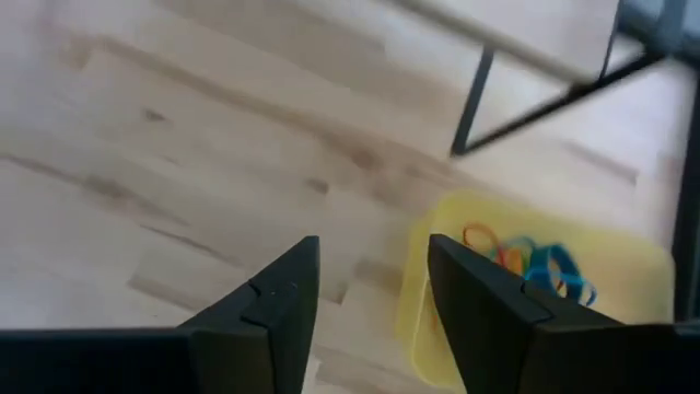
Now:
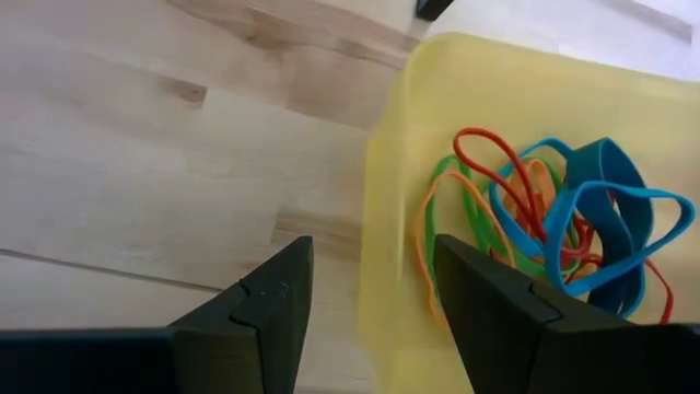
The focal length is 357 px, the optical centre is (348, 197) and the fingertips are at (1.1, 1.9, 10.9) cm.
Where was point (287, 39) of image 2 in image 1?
[376, 163]
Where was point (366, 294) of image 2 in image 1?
[399, 316]
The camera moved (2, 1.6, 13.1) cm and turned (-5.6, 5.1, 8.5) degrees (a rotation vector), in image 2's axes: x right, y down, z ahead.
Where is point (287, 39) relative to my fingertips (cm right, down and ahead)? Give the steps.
Match in image 1: (376, 163)
Lens distortion: small
With the camera's turn undone = (376, 163) rotated by (5.6, -5.1, -8.5) degrees = (336, 126)
Disparity in y = 126 − 39 = 87 px
Pixels from centre = 126 − 197 = -71 px
Depth = (focal length × move down − pixels from centre × move ahead) ÷ disparity = (357 × 1.6 − (-71) × 13.1) ÷ 87 = (571.2 − (-930.1)) ÷ 87 = 1501.3 ÷ 87 = 17.3 cm
Right of the camera = (x − centre x) × depth ÷ focal length = (287 − 348) × 17.3 ÷ 357 = -3.0 cm
Down from the camera = (y − centre y) × depth ÷ focal length = (39 − 197) × 17.3 ÷ 357 = -7.7 cm
Offset = (right, down, depth) − fingertips = (-3.0, -7.7, 17.3) − (1.1, 1.9, 10.9) = (-4.1, -9.6, 6.4) cm
Between the fingers? no
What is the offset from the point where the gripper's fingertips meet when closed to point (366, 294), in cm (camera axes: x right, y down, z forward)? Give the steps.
Match in image 1: (399, 316)
Lens distortion: small
With the camera's turn undone = (399, 316) rotated by (5.6, -5.1, -8.5) degrees = (380, 271)
Disparity in y = 271 − 294 = -23 px
Pixels from centre = 271 − 197 = 74 px
Depth = (focal length × move down − pixels from centre × move ahead) ÷ disparity = (357 × 1.6 − 74 × 13.1) ÷ (-23) = (571.2 − 969.4) ÷ (-23) = -398.2 ÷ (-23) = 17.3 cm
Right of the camera = (x − centre x) × depth ÷ focal length = (366 − 348) × 17.3 ÷ 357 = 0.9 cm
Down from the camera = (y − centre y) × depth ÷ focal length = (294 − 197) × 17.3 ÷ 357 = 4.7 cm
Offset = (right, down, depth) − fingertips = (0.9, 4.7, 17.3) − (1.1, 1.9, 10.9) = (-0.2, 2.8, 6.4) cm
Between the fingers? no
